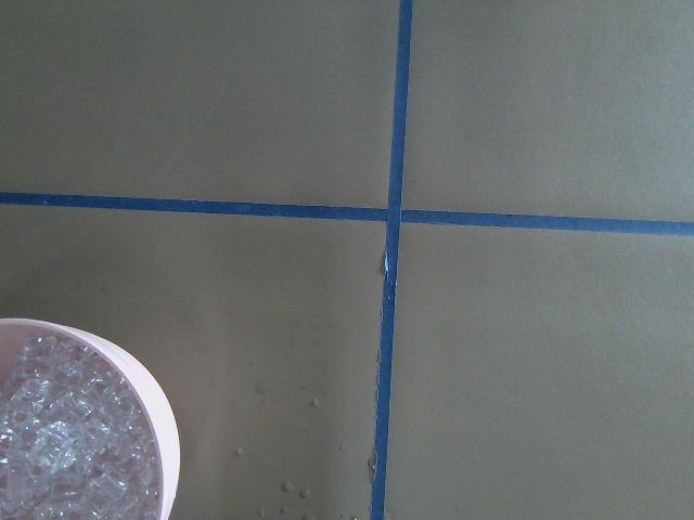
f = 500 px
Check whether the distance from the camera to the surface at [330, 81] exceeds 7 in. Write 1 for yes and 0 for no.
1
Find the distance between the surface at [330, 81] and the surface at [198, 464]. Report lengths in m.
roughly 0.324 m
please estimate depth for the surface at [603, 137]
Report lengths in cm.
roughly 38.9 cm
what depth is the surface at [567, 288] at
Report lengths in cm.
roughly 38.5 cm
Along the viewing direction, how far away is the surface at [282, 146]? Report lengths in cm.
roughly 40.7 cm
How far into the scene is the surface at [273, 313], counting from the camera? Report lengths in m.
roughly 0.400 m
